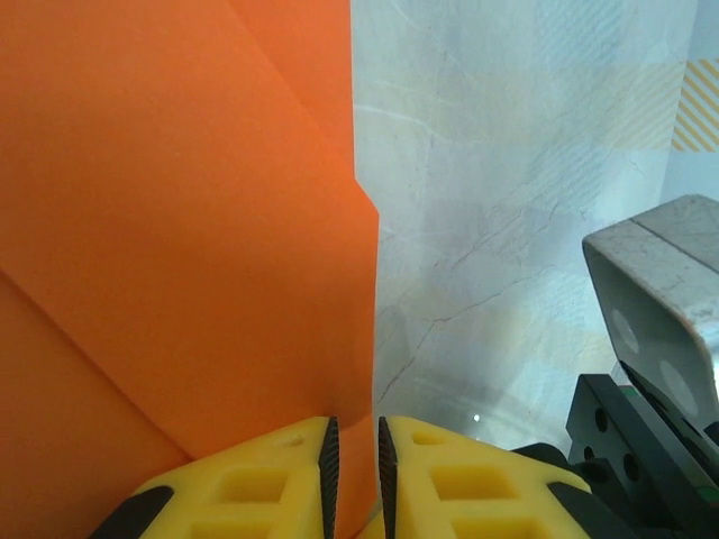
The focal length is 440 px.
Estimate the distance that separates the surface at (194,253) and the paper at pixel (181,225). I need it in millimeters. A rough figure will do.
5 mm
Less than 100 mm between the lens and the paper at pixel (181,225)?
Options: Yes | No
Yes
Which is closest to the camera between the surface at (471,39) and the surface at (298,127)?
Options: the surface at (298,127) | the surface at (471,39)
the surface at (298,127)
